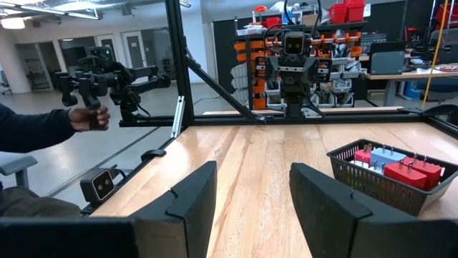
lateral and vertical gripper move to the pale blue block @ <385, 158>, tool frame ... right: 0.250 metres / down: 0.123 metres
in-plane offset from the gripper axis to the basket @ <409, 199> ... right: 0.239 metres / down: 0.146 metres
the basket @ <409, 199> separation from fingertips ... 0.327 metres
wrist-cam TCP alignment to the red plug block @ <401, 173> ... right: 0.243 metres / down: 0.122 metres
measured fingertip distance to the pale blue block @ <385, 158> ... 0.373 metres
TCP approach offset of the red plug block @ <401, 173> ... 0.199 metres
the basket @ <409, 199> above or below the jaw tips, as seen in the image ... below
